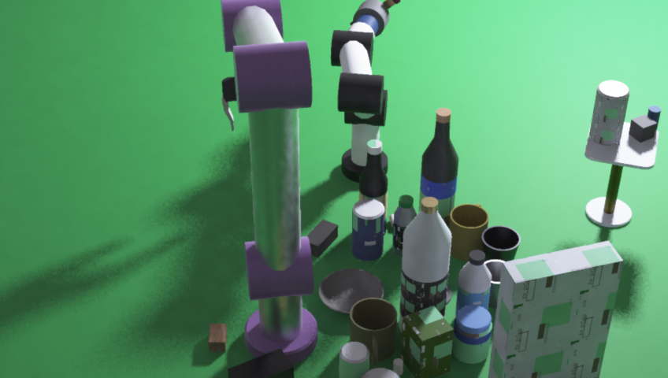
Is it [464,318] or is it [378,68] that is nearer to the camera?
[464,318]

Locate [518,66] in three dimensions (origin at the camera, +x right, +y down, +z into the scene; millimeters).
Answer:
(481, -319, 2998)

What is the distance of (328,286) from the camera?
7.614 feet

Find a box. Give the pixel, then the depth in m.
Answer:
(555, 313), 2.003 m

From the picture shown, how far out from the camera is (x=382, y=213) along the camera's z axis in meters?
2.34

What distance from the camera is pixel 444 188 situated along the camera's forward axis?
93.57 inches

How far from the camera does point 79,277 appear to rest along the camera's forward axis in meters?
2.36

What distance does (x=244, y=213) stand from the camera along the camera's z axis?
8.286 feet

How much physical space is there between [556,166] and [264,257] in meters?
0.90

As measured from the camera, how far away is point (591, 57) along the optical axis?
3035mm

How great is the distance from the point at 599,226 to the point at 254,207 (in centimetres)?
87.3

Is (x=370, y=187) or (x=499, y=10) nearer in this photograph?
(x=370, y=187)

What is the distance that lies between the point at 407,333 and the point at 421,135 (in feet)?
2.48

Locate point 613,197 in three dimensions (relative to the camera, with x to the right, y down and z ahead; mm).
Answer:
(602, 18, 2483)

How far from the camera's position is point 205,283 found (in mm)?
2347

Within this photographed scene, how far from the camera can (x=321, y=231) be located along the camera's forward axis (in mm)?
2426

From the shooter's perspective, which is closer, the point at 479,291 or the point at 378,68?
the point at 479,291

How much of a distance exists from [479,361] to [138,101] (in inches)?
45.90
